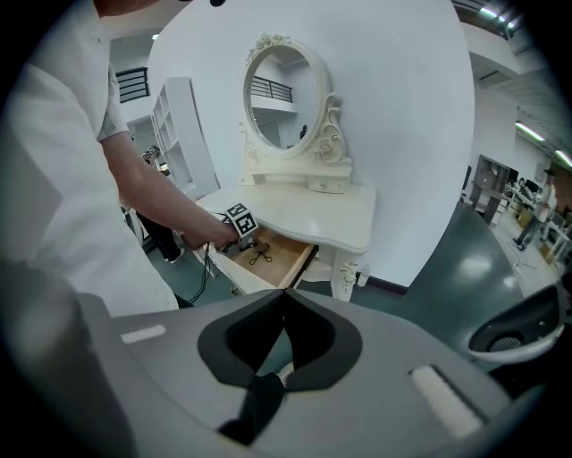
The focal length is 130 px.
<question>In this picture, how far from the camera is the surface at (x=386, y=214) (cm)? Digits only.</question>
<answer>62.3</answer>
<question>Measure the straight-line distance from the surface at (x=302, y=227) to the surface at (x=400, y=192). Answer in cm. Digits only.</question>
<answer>54.0</answer>
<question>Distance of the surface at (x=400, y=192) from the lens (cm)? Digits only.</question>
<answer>52.4</answer>
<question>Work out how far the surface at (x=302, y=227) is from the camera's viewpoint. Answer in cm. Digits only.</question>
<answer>42.7</answer>
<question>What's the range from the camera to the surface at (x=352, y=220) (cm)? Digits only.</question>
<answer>41.3</answer>
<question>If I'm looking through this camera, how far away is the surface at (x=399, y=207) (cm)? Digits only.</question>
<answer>56.3</answer>
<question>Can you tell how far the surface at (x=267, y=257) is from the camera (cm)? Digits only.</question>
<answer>53.0</answer>
